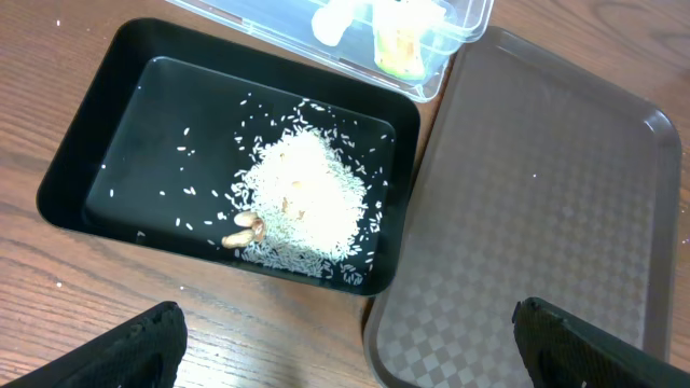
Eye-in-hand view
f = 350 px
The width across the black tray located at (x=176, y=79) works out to 19 centimetres.
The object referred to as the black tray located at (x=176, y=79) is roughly 27 centimetres long.
